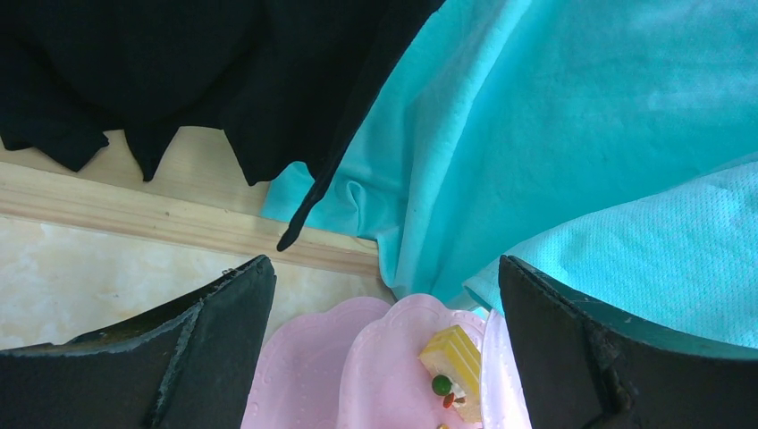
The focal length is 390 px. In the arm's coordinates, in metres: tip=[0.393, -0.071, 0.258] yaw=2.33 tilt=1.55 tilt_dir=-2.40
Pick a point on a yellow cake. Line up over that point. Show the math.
Yellow cake: pixel (450, 357)
Spot straight below the gripper: (235, 398)
Error right in the picture ≈ 0.119 m
Error up in the picture ≈ 0.017 m
Picture right, in the arm's axes = (cos(yaw), sin(yaw)) = (cos(2.33), sin(2.33)) = (-0.688, 0.725)
Picture up, in the arm's axes = (-sin(yaw), cos(yaw)) = (-0.725, -0.688)
Move = error right * picture right + error up * picture up = 0.119 * (-0.688, 0.725) + 0.017 * (-0.725, -0.688) = (-0.094, 0.075) m
New position = tip + move = (0.393, -0.071) + (-0.094, 0.075) = (0.299, 0.004) m
Distance to move = sqrt((-0.094)^2 + 0.075^2) = 0.120 m
Already lined up (within 0.02 m)? 0.120 >= 0.02, so no
